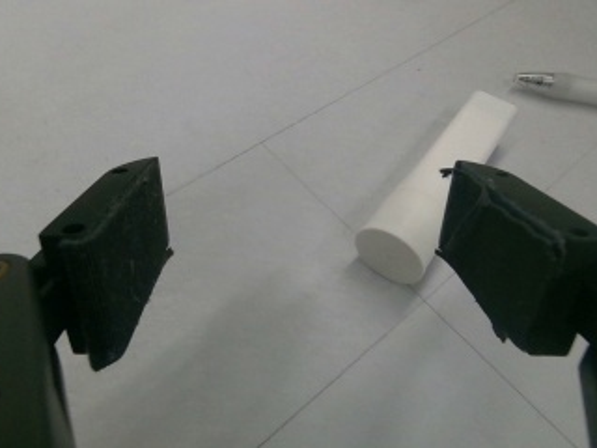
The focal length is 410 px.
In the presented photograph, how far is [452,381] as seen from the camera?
0.127 meters

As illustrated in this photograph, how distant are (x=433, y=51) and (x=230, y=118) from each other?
11.6 cm

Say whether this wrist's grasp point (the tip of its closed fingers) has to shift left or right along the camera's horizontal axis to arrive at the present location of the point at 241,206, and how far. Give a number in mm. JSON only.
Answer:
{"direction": "left", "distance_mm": 22}

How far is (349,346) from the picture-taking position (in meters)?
0.132

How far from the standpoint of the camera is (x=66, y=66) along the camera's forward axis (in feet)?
0.656

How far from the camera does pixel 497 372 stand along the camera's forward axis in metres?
0.129

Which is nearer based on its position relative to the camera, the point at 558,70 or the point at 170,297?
the point at 170,297

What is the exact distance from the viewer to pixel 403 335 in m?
0.134

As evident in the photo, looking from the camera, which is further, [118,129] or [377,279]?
[118,129]

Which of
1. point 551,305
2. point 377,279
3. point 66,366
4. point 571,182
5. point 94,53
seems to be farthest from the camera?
point 94,53

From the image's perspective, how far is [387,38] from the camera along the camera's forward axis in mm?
222

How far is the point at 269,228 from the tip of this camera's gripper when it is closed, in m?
0.048

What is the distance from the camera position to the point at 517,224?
7.9 centimetres

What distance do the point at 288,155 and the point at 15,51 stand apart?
0.160 metres

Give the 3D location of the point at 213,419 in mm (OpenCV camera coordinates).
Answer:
(-25, 58, 118)

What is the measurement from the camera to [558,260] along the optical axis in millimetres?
72

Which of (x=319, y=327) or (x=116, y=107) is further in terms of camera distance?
(x=116, y=107)

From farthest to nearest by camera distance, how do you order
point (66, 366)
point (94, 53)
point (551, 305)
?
point (94, 53) > point (66, 366) > point (551, 305)

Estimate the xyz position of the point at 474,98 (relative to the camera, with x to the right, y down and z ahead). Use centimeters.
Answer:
(7.2, -5.1, 16.8)

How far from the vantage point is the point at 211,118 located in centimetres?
18.4

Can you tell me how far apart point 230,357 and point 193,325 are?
17 mm

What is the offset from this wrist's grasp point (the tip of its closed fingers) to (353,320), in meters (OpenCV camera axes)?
(0.019, 0.037, 0.029)

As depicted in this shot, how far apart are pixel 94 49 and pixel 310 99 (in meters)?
0.119

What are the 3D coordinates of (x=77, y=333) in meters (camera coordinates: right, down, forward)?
(-0.043, 0.021, 0.077)

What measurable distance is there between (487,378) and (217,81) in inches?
6.66

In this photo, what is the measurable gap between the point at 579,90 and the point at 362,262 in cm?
14.0

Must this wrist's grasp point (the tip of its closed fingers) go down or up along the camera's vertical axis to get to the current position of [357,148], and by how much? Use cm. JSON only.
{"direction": "up", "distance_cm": 2.8}
